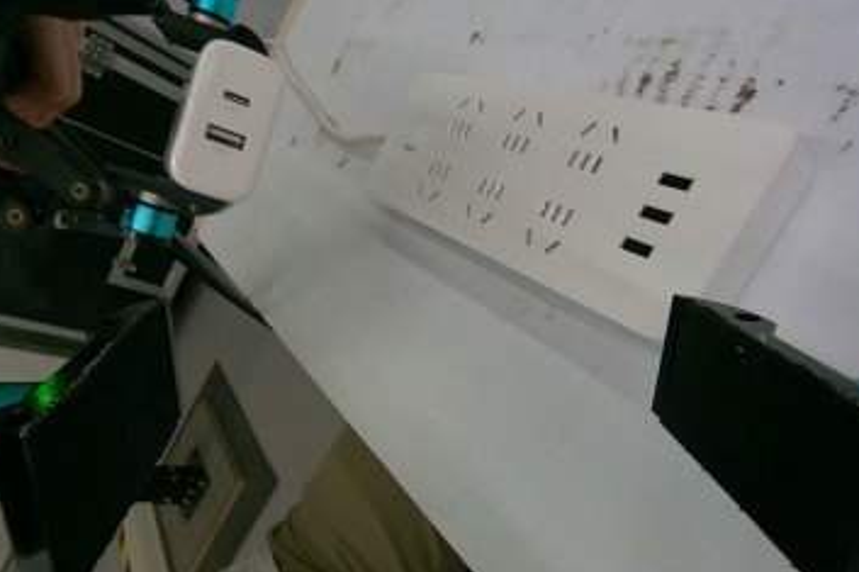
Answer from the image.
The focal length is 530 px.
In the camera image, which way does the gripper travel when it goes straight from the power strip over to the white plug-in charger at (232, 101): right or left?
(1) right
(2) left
(2) left

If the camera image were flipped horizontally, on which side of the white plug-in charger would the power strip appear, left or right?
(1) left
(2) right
(1) left

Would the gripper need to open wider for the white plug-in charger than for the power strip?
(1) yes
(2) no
(2) no

